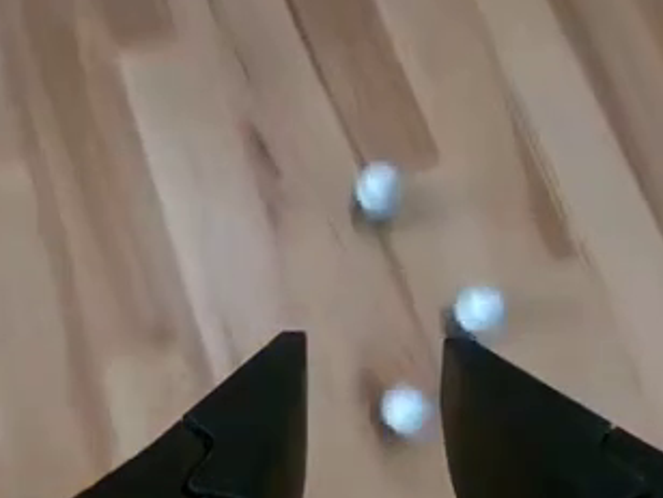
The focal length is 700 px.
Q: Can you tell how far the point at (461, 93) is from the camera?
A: 13.6 inches
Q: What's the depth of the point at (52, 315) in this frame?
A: 11.7 inches
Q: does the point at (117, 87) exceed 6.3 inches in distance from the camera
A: yes
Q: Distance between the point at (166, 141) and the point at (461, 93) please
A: 5.7 inches
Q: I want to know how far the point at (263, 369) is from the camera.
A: 3.6 inches
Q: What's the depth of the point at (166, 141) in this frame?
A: 12.8 inches
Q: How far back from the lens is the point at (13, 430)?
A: 11.2 inches
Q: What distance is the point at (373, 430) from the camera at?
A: 11.7 inches
